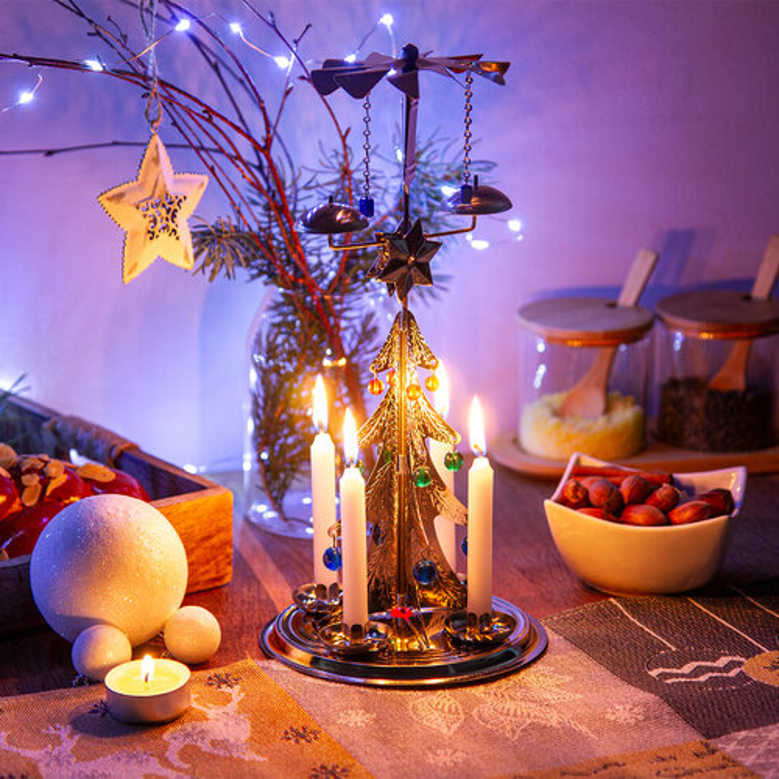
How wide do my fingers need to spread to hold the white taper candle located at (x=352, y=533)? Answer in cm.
1.1 cm
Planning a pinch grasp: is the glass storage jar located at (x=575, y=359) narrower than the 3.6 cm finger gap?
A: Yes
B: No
B
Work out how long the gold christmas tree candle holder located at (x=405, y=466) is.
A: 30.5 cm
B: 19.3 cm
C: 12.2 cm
A
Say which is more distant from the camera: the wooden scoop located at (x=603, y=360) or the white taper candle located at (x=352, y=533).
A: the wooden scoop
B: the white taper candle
A
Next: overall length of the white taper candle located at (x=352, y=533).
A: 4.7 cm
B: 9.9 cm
B
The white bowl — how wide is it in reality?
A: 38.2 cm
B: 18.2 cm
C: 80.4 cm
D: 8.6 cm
D
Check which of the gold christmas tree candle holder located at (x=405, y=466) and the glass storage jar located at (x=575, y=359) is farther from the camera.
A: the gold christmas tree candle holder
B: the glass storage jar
B
